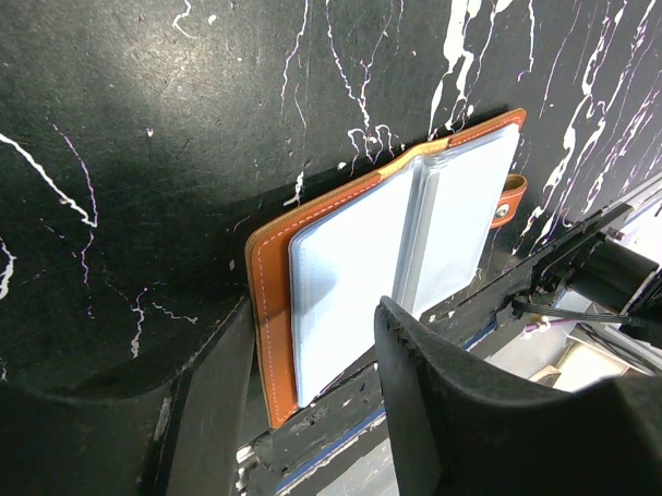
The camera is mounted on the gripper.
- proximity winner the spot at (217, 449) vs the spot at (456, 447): spot at (456, 447)
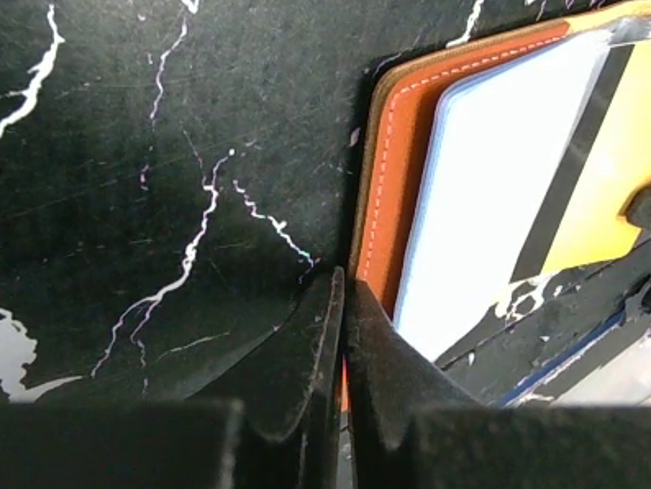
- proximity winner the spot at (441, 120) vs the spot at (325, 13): spot at (325, 13)
